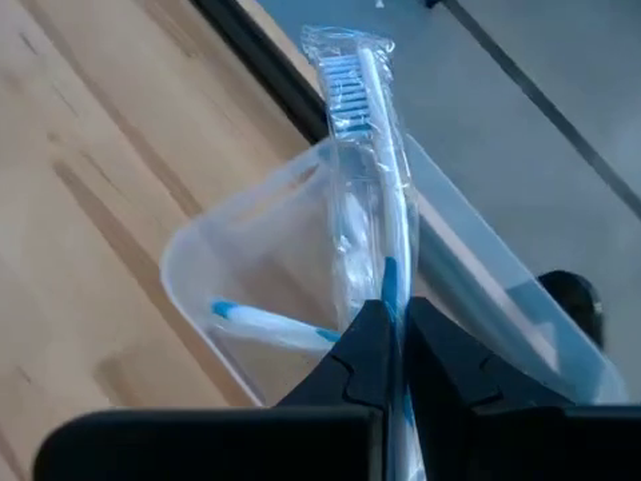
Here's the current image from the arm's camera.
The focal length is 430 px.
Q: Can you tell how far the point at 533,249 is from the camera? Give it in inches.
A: 53.1
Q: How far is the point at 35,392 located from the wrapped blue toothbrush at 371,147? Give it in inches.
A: 8.3
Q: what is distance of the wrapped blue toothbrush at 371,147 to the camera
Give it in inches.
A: 4.9
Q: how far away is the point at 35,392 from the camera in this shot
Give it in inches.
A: 8.8
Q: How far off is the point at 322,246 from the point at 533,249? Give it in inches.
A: 50.4
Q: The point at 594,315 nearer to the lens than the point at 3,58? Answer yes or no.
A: Yes.
